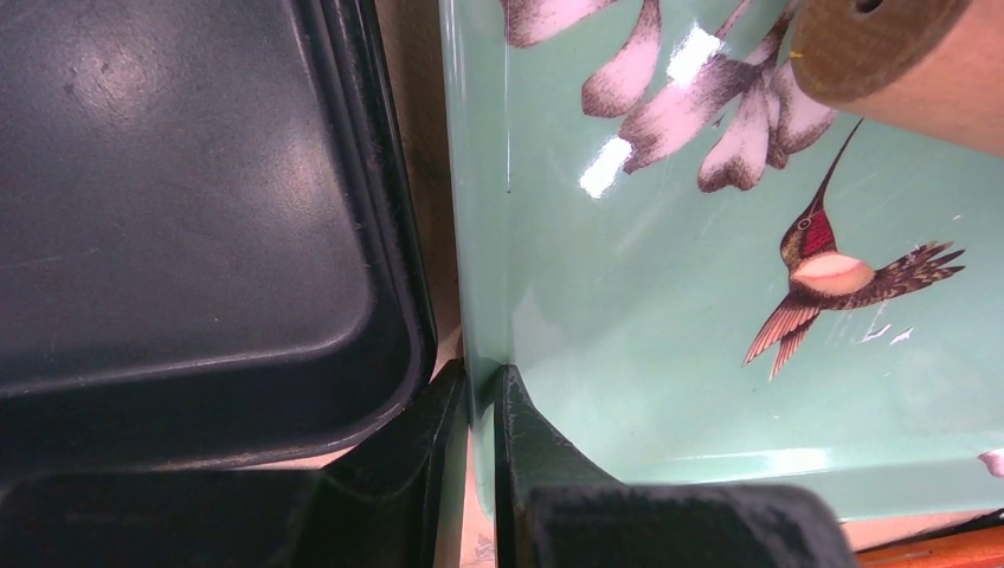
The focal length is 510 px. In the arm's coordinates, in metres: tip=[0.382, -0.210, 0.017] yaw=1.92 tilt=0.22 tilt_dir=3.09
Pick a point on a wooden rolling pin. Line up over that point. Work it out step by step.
Wooden rolling pin: at (898, 59)
Where the gripper would land: (482, 369)
Offset right in the image: about 0.066 m
Offset up in the image: about 0.091 m
Image right, in the arm's axes = (cos(yaw), sin(yaw)) = (cos(1.92), sin(1.92)) = (-0.342, 0.940)
Image up, in the arm's axes = (-sin(yaw), cos(yaw)) = (-0.940, -0.342)
Move = offset right * image right + offset up * image up = 0.066 * (-0.342, 0.940) + 0.091 * (-0.940, -0.342) = (-0.108, 0.031) m
New position = tip + move = (0.382, -0.210) + (-0.108, 0.031) = (0.274, -0.179) m
Length of the move = sqrt((-0.108)^2 + 0.031^2) = 0.112 m
Lined up already (within 0.02 m)? 0.112 >= 0.02, so no
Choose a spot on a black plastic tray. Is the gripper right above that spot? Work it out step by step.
Black plastic tray: at (218, 343)
Where the gripper would land: (482, 369)
Offset right in the image: about -0.069 m
Offset up in the image: about 0.015 m
Image right, in the arm's axes = (cos(yaw), sin(yaw)) = (cos(1.92), sin(1.92)) = (-0.342, 0.940)
Image up, in the arm's axes = (-sin(yaw), cos(yaw)) = (-0.940, -0.342)
Move = offset right * image right + offset up * image up = -0.069 * (-0.342, 0.940) + 0.015 * (-0.940, -0.342) = (0.009, -0.070) m
New position = tip + move = (0.382, -0.210) + (0.009, -0.070) = (0.391, -0.280) m
Length of the move = sqrt(0.009^2 + (-0.070)^2) = 0.071 m
Lined up (within 0.02 m)? 0.071 >= 0.02, so no
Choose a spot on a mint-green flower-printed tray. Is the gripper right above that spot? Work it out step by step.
Mint-green flower-printed tray: at (629, 272)
Where the gripper would land: (482, 369)
Offset right in the image: about 0.039 m
Offset up in the image: about 0.032 m
Image right, in the arm's axes = (cos(yaw), sin(yaw)) = (cos(1.92), sin(1.92)) = (-0.342, 0.940)
Image up, in the arm's axes = (-sin(yaw), cos(yaw)) = (-0.940, -0.342)
Move = offset right * image right + offset up * image up = 0.039 * (-0.342, 0.940) + 0.032 * (-0.940, -0.342) = (-0.043, 0.026) m
New position = tip + move = (0.382, -0.210) + (-0.043, 0.026) = (0.339, -0.184) m
Length of the move = sqrt((-0.043)^2 + 0.026^2) = 0.050 m
Lined up (within 0.02 m)? 0.050 >= 0.02, so no
